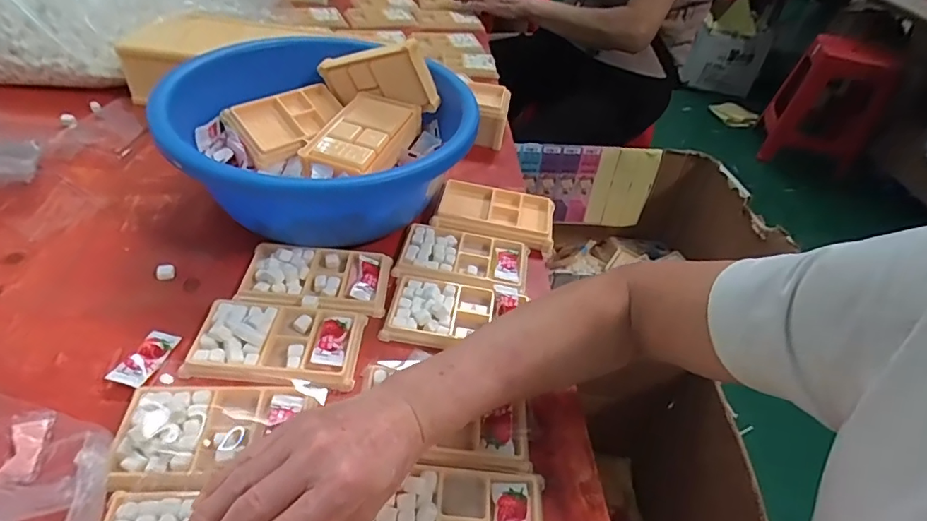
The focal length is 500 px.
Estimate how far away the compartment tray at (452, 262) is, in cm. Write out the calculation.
Edge pixels: (401, 249), (527, 266)
True size ≈ 13.5 cm
Apparent size = √((527 - 401)² + (266 - 249)²) = 127 px
Distance from the camera = focal length × true size / apparent size = 500 × 13.5 / 127 = 53.1 cm
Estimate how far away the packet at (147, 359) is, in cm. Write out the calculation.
Edge pixels: (119, 384), (171, 334)
True size ≈ 5.9 cm
Apparent size = √((171 - 119)² + (384 - 334)²) = 72 px
Distance from the camera = focal length × true size / apparent size = 500 × 5.9 / 72 = 41.0 cm
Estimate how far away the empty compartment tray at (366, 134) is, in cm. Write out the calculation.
Edge pixels: (297, 153), (420, 108)
True size ≈ 14.9 cm
Apparent size = √((420 - 297)² + (153 - 108)²) = 131 px
Distance from the camera = focal length × true size / apparent size = 500 × 14.9 / 131 = 56.9 cm
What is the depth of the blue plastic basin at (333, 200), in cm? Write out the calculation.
Edge pixels: (145, 117), (480, 117)
True size ≈ 37.5 cm
Apparent size = 480 - 145 = 335 px
Distance from the camera = focal length × true size / apparent size = 500 × 37.5 / 335 = 56.0 cm
